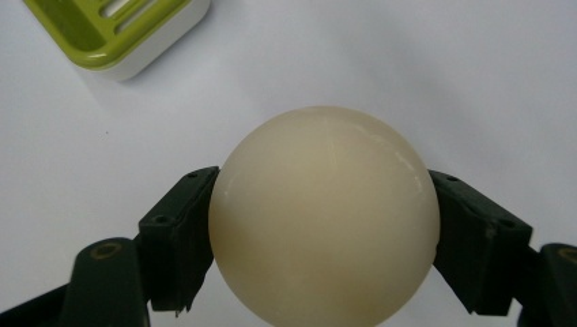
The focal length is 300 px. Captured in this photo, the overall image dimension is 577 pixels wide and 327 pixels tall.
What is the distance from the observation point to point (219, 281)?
184 millimetres

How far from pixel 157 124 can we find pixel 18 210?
0.112 meters

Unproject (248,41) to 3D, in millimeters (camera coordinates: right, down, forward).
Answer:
(-26, -80, 195)

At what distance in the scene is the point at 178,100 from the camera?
0.641ft

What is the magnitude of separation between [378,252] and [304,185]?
0.025 meters

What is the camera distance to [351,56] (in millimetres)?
189

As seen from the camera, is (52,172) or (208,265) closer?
(208,265)

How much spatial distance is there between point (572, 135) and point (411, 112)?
9.4cm

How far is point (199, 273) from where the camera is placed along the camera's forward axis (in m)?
0.078

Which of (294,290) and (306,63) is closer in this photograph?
(294,290)

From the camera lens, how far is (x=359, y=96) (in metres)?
0.186

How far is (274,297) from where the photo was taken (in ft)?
0.257

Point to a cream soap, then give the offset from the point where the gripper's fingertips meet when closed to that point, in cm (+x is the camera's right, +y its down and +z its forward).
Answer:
(324, 215), offset (0.0, 0.7, -3.8)

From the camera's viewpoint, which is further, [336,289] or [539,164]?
[539,164]

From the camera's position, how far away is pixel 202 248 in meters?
0.080

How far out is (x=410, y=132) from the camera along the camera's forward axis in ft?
0.598

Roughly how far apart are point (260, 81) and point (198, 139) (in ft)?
0.183

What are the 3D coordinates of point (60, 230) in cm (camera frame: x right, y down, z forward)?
(-15.1, 4.5, 19.5)

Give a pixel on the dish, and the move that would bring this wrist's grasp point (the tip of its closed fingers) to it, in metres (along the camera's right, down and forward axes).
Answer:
(123,34), offset (-0.100, -0.078, 0.050)
